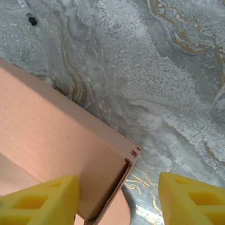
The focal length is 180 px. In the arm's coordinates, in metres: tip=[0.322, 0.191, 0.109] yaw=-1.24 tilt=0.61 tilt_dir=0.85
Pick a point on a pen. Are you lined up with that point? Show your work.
Pen: pixel (27, 11)
Going straight down, the gripper lands at: (118, 182)
Error right in the image ≈ -0.153 m
Error up in the image ≈ 0.184 m
Image right, in the arm's axes = (cos(yaw), sin(yaw)) = (cos(-1.24), sin(-1.24)) = (0.325, -0.946)
Image up, in the arm's axes = (-sin(yaw), cos(yaw)) = (0.946, 0.325)
Move = error right * image right + error up * image up = -0.153 * (0.325, -0.946) + 0.184 * (0.946, 0.325) = (0.124, 0.205) m
Goal = tip + move = (0.322, 0.191) + (0.124, 0.205) = (0.446, 0.396) m
Distance to move = sqrt(0.124^2 + 0.205^2) = 0.240 m
Lined up (within 0.02 m)? 0.240 >= 0.02, so no
